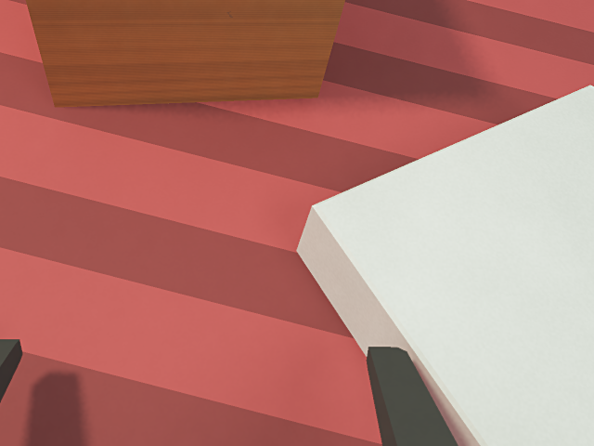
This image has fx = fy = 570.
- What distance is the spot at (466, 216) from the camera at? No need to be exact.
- Around 13 cm.
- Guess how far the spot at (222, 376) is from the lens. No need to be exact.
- Approximately 12 cm.
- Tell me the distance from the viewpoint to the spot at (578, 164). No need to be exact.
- 14 cm from the camera.
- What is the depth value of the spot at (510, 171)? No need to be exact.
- Around 13 cm.
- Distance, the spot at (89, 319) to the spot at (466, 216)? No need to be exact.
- That's roughly 8 cm.
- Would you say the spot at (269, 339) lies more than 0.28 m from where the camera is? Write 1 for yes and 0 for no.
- 0
